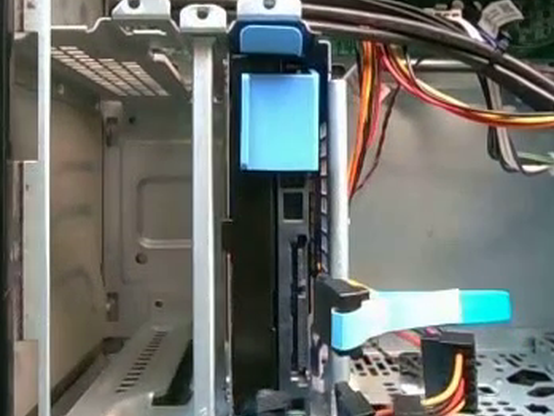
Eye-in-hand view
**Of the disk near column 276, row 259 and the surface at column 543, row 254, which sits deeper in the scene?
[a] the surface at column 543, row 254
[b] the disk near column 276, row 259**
[a]

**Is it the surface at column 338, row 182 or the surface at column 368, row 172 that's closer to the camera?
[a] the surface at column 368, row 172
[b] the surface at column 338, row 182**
[b]

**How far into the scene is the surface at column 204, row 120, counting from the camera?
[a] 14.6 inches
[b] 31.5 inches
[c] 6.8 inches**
[c]

